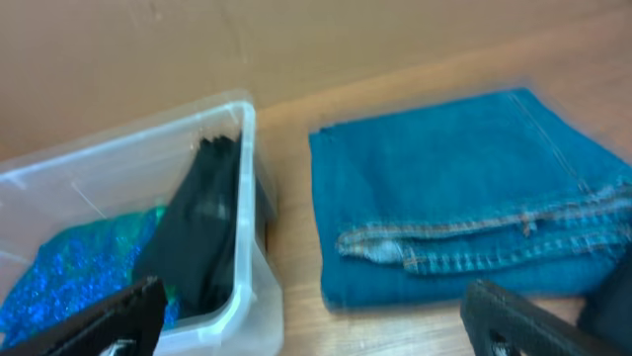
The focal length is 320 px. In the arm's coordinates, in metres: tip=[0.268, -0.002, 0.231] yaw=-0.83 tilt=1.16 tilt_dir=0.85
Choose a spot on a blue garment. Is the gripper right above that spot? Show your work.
Blue garment: pixel (468, 192)
Going straight down, the gripper lands: below the picture
Gap right in the picture ~ 0.113 m
Gap up in the picture ~ 0.171 m
Picture right, in the arm's axes = (cos(yaw), sin(yaw)) = (cos(-0.83), sin(-0.83)) = (0.675, -0.738)
Picture up, in the arm's axes = (-sin(yaw), cos(yaw)) = (0.738, 0.675)
Move = gap right * picture right + gap up * picture up = 0.113 * (0.675, -0.738) + 0.171 * (0.738, 0.675) = (0.202, 0.032) m
Target = tip + move = (0.268, -0.002) + (0.202, 0.032) = (0.470, 0.030) m
Distance to move = sqrt(0.202**2 + 0.032**2) = 0.205 m
Lined up (within 0.02 m)? 0.205 >= 0.02, so no
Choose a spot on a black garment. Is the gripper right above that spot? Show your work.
Black garment: pixel (188, 255)
Going straight down, the gripper lands: below the picture
Gap right in the picture ~ -0.176 m
Gap up in the picture ~ 0.117 m
Picture right, in the arm's axes = (cos(yaw), sin(yaw)) = (cos(-0.83), sin(-0.83)) = (0.675, -0.738)
Picture up, in the arm's axes = (-sin(yaw), cos(yaw)) = (0.738, 0.675)
Move = gap right * picture right + gap up * picture up = -0.176 * (0.675, -0.738) + 0.117 * (0.738, 0.675) = (-0.032, 0.209) m
Target = tip + move = (0.268, -0.002) + (-0.032, 0.209) = (0.236, 0.207) m
Distance to move = sqrt((-0.032)**2 + 0.209**2) = 0.211 m
Lined up (within 0.02 m)? 0.211 >= 0.02, so no
